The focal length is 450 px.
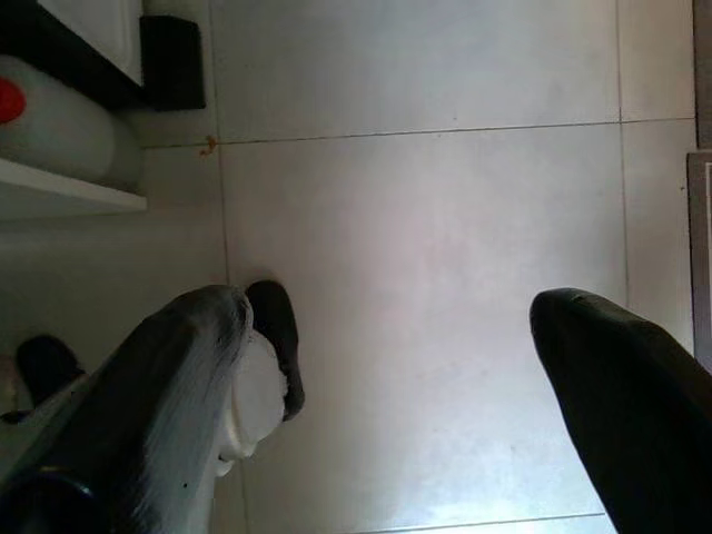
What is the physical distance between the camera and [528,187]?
0.662 metres

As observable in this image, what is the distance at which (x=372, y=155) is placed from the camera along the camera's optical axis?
660mm

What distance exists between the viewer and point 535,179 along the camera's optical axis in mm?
661

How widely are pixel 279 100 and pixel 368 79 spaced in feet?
0.446

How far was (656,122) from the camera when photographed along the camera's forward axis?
0.658 m

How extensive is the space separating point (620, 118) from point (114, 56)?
69.1 cm

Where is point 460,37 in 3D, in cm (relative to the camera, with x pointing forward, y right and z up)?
(65.0, 15.6, 33.3)

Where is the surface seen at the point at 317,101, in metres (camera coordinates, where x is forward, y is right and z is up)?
(0.658, -0.055, 0.239)

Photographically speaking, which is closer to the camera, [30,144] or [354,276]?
[30,144]

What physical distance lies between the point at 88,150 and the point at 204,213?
17.4cm

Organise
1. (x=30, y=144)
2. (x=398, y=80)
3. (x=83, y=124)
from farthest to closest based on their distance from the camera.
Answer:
(x=398, y=80) → (x=83, y=124) → (x=30, y=144)

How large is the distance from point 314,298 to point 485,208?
0.955 feet

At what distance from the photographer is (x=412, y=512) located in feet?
2.252

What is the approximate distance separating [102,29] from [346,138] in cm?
32.5

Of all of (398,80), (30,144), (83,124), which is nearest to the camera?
(30,144)

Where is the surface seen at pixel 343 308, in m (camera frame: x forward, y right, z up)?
(0.673, -0.017, -0.070)

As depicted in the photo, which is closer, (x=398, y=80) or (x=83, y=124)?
(x=83, y=124)

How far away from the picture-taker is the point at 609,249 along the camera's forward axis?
0.666 m

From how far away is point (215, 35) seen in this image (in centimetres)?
65.8

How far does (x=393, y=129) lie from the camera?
0.658 m

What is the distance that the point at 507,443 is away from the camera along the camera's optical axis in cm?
68.0

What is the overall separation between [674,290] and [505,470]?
1.238 feet

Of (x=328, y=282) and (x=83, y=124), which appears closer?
(x=83, y=124)
